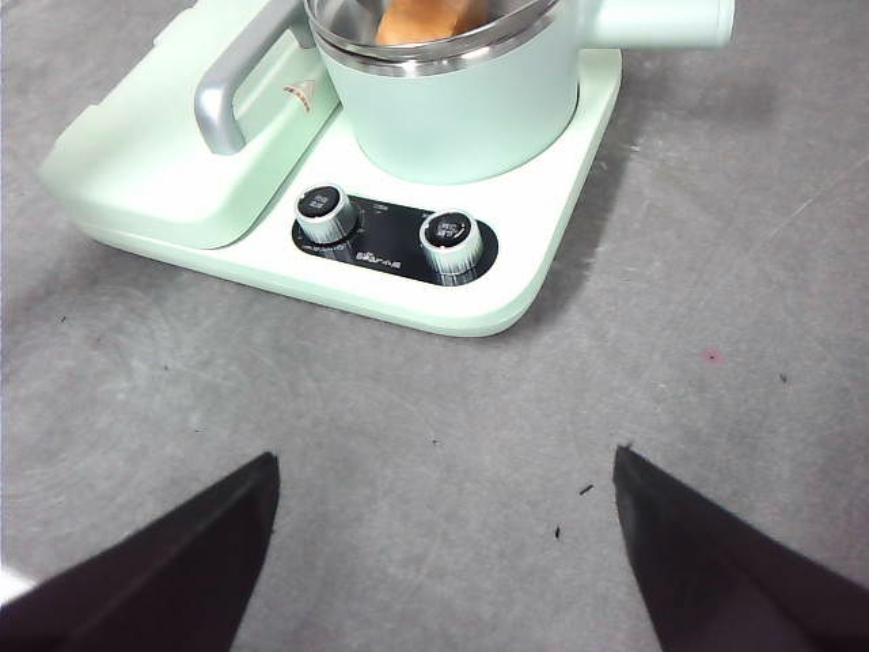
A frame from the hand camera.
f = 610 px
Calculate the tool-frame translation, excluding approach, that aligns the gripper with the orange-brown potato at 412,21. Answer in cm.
left 1.9 cm, up 10.6 cm
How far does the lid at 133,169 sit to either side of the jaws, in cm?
left 20.2 cm
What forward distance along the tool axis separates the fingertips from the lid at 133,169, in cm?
~30.4 cm
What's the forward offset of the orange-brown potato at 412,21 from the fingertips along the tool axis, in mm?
~277 mm
